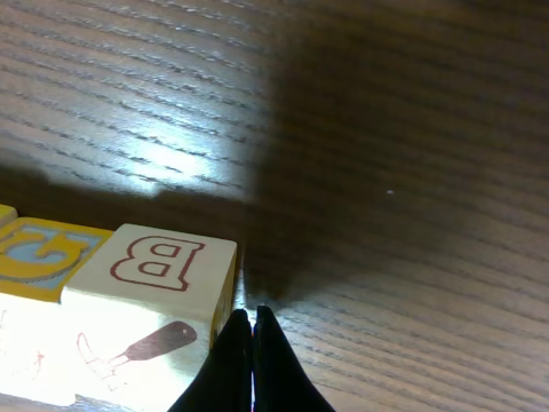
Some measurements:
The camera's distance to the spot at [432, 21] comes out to 72 millimetres.
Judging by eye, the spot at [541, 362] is 102 millimetres from the camera.
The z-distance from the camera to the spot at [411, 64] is 75 millimetres.
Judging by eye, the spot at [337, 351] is 106 millimetres from the camera.
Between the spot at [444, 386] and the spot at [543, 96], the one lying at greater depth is the spot at [444, 386].
